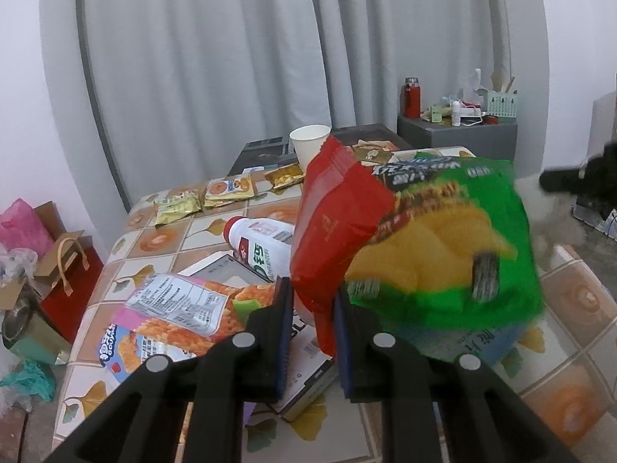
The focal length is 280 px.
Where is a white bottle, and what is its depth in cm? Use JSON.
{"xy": [258, 242], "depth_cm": 24.6}
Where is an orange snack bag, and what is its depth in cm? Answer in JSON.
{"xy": [181, 310], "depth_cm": 17.4}
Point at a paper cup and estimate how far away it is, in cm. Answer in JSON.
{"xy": [310, 146], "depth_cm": 46.1}
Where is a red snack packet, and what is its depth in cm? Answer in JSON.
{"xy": [335, 223], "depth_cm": 8.7}
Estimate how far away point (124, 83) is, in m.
0.866
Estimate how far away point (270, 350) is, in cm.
7.8
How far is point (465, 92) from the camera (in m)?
1.132
